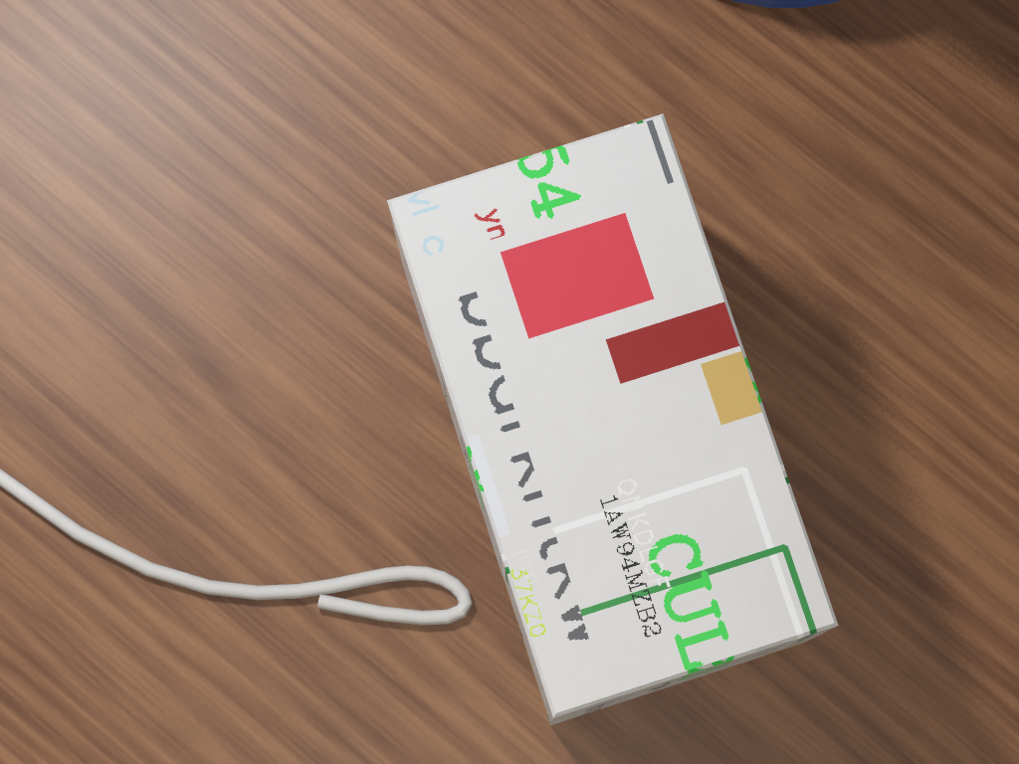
Tell me how far it is between the spot at pixel (x=579, y=694) and the box at (x=609, y=419).
[A] 3.4 centimeters
[B] 6.3 centimeters
[C] 1.8 centimeters
=> B
camera to the box at (x=609, y=419) distance pls
[A] 56.3 centimeters
[B] 113.4 centimeters
=> A
At what distance from the camera does the spot at pixel (x=760, y=431) appear?
[A] 35.0 centimeters
[B] 56.3 centimeters
[C] 13.6 centimeters
[D] 21.8 centimeters
=> B
Work out how far the spot at pixel (x=1007, y=681) is from the camera's viewpoint.
[A] 62.8 centimeters
[B] 35.7 centimeters
=> A
